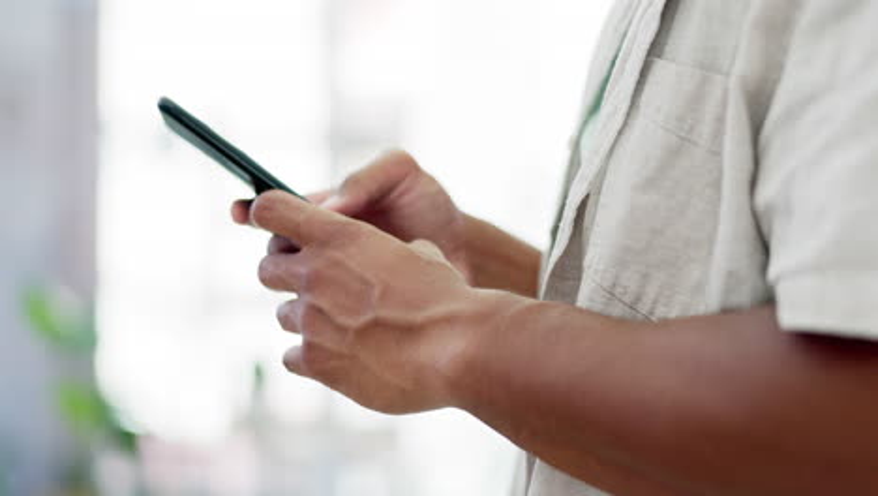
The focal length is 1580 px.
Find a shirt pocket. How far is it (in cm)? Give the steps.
Location: (661, 196)
Edges: (638, 312), (685, 66)
Span in the image = sqrt((685 - 638)**2 + (312 - 66)**2) = 250 px
Real span ~ 12.8 cm
Depth = focal length * real span / span in the image = 1580 * 12.8 / 250 = 80.9 cm
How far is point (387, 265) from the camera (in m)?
0.861
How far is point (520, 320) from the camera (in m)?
0.793
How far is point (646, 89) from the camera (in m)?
0.828
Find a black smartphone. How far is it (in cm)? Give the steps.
Location: (220, 149)
Edges: (158, 104), (306, 200)
Span in the image = sqrt((306 - 158)**2 + (200 - 104)**2) = 176 px
Real span ~ 10.8 cm
Depth = focal length * real span / span in the image = 1580 * 10.8 / 176 = 97.0 cm
